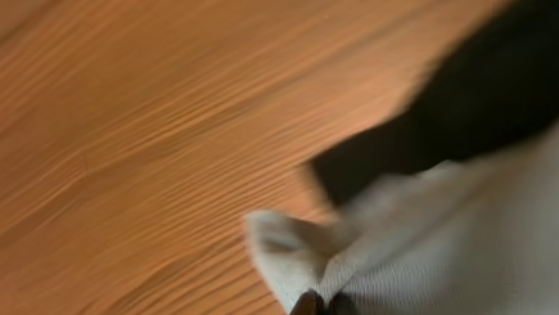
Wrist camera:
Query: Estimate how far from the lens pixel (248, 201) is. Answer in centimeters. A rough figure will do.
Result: 32 cm from the camera.
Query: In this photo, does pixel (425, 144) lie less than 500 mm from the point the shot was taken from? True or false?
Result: true
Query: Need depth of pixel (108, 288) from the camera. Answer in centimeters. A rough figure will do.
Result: Its depth is about 37 cm.
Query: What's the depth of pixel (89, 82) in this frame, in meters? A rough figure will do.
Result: About 0.38 m from the camera.
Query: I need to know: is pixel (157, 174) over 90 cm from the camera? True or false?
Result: false
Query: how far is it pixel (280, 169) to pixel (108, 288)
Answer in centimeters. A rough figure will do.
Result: My estimate is 19 cm.
